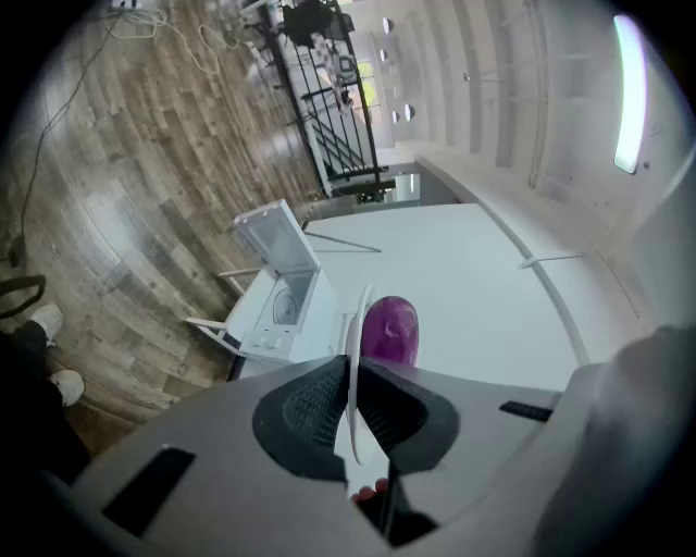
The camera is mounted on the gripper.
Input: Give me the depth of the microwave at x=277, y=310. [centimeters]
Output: Around 74.3cm.
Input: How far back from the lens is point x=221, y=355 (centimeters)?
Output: The camera is 77.7cm from point x=221, y=355.
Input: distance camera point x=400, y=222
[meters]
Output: 1.505m or so.
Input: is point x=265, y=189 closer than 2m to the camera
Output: Yes.
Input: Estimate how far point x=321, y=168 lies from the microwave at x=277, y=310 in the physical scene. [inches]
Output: Roughly 99.6in in a straight line.
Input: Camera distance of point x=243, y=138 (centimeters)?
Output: The depth is 95.3cm.
